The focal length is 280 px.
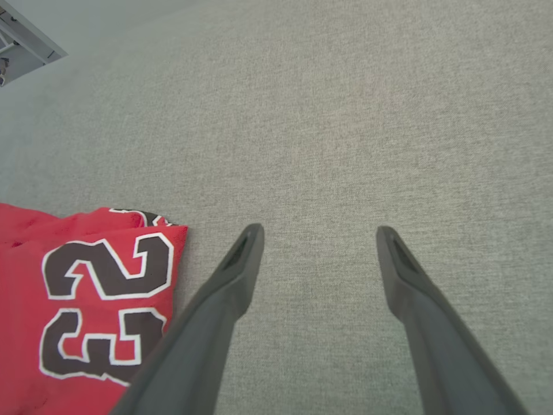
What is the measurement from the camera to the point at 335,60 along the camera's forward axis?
212 millimetres

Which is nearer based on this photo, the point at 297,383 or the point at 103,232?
the point at 297,383

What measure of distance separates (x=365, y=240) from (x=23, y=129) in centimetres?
43.0

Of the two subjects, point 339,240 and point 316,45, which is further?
point 316,45

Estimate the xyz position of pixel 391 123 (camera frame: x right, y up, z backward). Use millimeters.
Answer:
(73, 54, -173)

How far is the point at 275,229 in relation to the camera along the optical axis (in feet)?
0.58

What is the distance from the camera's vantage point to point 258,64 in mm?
242

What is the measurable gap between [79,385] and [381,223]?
19.5cm

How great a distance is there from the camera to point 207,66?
10.57 inches

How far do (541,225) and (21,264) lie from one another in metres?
0.31

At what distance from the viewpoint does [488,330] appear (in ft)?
0.39

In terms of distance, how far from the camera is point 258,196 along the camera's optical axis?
0.19m

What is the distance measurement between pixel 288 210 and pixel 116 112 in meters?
0.22

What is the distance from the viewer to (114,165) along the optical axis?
0.850 feet

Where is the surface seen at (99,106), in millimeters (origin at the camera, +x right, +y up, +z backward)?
(-183, 105, -311)

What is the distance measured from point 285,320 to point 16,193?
1.047 feet

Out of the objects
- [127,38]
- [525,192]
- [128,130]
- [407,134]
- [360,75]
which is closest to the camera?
[525,192]

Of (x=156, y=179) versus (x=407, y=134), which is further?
(x=156, y=179)

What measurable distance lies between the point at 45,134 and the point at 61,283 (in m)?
0.24

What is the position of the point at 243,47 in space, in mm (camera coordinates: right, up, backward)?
(-30, 147, -262)

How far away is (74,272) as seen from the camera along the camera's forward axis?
18.1 centimetres

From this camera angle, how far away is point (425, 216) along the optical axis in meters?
0.15

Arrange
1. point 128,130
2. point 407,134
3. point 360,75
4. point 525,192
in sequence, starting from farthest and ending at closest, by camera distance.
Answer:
1. point 128,130
2. point 360,75
3. point 407,134
4. point 525,192
